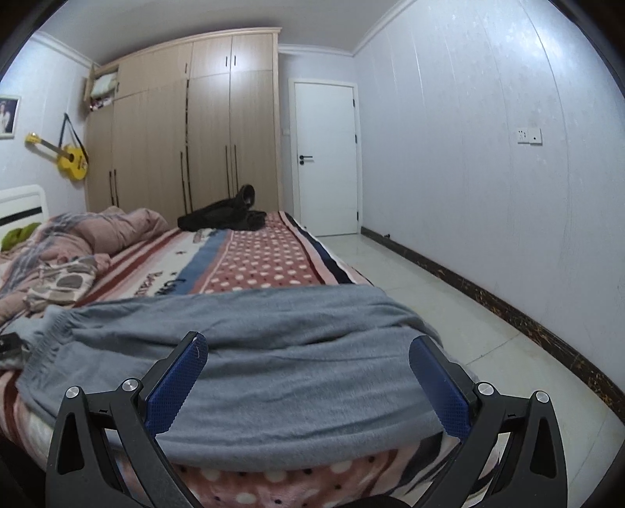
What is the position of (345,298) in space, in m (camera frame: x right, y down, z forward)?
(0.061, 0.051, 0.375)

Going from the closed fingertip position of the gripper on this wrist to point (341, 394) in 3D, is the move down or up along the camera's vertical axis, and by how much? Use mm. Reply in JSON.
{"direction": "down", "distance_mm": 90}

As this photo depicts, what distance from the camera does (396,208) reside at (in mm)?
2239

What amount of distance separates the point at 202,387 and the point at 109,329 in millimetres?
195

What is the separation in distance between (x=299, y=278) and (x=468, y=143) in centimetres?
151.2

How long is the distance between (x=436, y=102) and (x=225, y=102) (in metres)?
1.818

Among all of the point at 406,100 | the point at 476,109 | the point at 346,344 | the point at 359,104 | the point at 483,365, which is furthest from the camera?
the point at 359,104

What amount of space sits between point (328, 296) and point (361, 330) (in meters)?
0.112

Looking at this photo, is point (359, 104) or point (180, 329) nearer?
point (180, 329)

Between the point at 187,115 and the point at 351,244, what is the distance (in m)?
2.196

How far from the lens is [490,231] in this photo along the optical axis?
3.785 ft

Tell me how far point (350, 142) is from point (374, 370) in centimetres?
299.7

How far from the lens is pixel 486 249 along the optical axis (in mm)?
1214

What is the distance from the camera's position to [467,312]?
1.202 meters

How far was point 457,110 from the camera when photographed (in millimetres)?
1152

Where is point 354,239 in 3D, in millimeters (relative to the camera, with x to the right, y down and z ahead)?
(571, -321, 2869)

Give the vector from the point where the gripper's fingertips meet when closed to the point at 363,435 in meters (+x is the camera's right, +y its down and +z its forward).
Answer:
(0.046, 0.105, 0.033)

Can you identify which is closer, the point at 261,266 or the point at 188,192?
the point at 261,266

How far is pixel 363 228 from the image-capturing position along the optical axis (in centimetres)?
303.5

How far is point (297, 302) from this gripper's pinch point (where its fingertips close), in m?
0.258

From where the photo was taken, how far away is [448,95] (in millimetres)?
1167

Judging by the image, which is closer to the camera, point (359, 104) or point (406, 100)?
point (406, 100)

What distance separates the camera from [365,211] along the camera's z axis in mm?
2927

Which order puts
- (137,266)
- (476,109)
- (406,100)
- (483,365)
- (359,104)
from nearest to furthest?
(137,266)
(483,365)
(476,109)
(406,100)
(359,104)

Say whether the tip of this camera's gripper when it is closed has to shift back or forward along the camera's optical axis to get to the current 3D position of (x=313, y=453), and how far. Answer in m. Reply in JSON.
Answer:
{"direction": "forward", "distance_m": 0.021}

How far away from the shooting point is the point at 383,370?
0.749 ft

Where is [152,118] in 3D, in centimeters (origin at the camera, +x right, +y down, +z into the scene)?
(-147.4, -141.0, 162.5)
